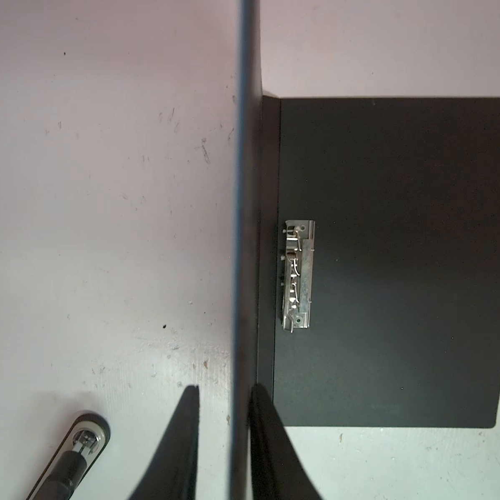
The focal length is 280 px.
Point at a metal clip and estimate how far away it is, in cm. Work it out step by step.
Position in the image: (298, 251)
Edges: (293, 328), (299, 220)
Apparent size = √((299 − 293)² + (328 − 220)²) = 108 px
True size ≈ 10.1 cm
Distance from the camera = focal length × true size / apparent size = 280 × 10.1 / 108 = 26.2 cm
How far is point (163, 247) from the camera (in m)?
0.28
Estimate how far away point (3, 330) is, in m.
0.29
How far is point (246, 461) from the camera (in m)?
0.29
